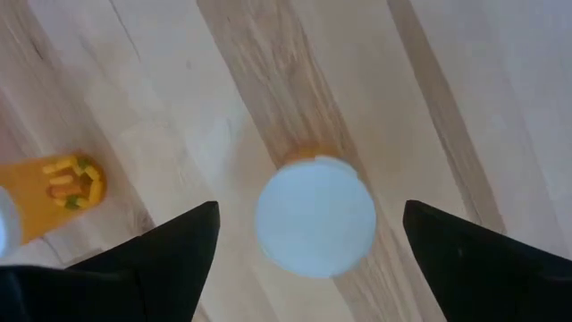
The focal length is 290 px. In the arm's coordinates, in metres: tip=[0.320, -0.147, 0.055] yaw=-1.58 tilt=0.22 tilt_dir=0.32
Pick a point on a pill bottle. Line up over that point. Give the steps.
Pill bottle: pixel (315, 215)
Spot straight below the gripper: (315, 213)
Offset right in the picture ≈ 0.000 m
Offset up in the picture ≈ 0.001 m
Picture right, in the arm's axes = (cos(yaw), sin(yaw)) = (cos(-1.58), sin(-1.58)) = (-0.009, -1.000)
Picture up, in the arm's axes = (-sin(yaw), cos(yaw)) = (1.000, -0.009)
Move = offset right × picture right + offset up × picture up = 0.000 × (-0.009, -1.000) + 0.001 × (1.000, -0.009) = (0.001, 0.000) m
Goal = tip + move = (0.320, -0.147) + (0.001, 0.000) = (0.321, -0.147) m
Distance to move = √(0.001² + 0.000²) = 0.001 m
Lined up already (within 0.02 m)? 0.001 < 0.02, so yes
